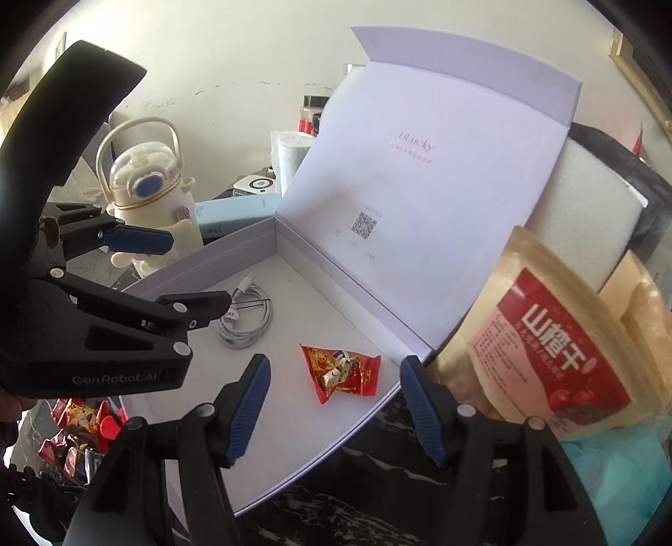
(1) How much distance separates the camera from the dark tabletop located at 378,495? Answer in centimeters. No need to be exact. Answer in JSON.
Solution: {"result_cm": 16}
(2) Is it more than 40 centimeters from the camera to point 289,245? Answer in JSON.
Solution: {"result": false}
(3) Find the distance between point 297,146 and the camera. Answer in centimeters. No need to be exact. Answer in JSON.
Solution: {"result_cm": 26}
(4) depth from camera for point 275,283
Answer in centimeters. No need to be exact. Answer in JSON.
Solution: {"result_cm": 29}
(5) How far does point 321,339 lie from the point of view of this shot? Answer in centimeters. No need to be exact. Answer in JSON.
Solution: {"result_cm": 25}
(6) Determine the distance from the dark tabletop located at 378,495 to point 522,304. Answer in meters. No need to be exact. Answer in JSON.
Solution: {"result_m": 0.18}
